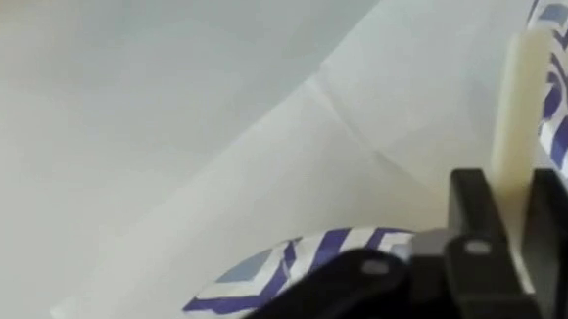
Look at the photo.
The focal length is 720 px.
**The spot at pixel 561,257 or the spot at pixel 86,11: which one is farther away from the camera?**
The spot at pixel 86,11

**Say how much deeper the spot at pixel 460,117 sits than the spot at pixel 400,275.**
Roughly 0.165 m

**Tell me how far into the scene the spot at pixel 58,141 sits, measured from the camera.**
Roughly 0.305 m

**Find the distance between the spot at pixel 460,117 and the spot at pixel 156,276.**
Roughly 0.132 m

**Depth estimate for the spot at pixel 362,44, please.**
Roughly 0.285 m

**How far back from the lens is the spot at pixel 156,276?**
Roughly 0.272 m

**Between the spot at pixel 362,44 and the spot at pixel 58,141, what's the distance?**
Roughly 0.130 m

